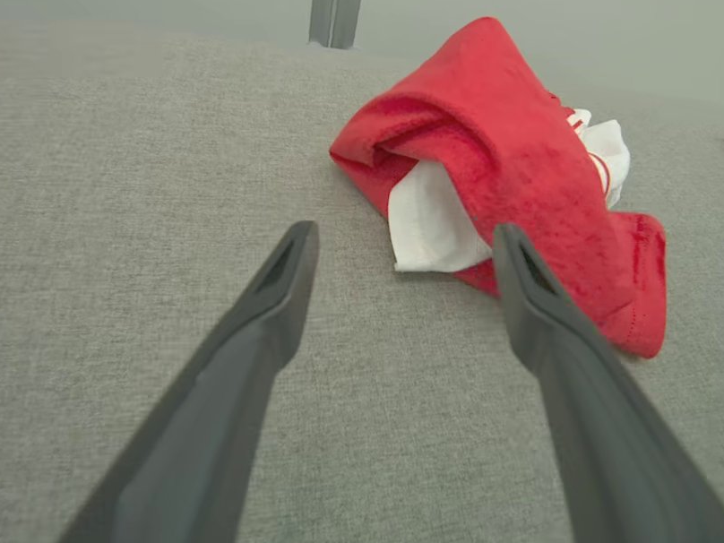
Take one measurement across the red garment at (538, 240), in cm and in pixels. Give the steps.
Physical size ≈ 17.7 cm
Edge pixels: (405, 77), (628, 351)
Size in the image = √((628 - 405)² + (351 - 77)²) = 353 px
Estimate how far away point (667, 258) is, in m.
0.286
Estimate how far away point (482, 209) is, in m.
0.187
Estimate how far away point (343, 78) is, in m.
0.370
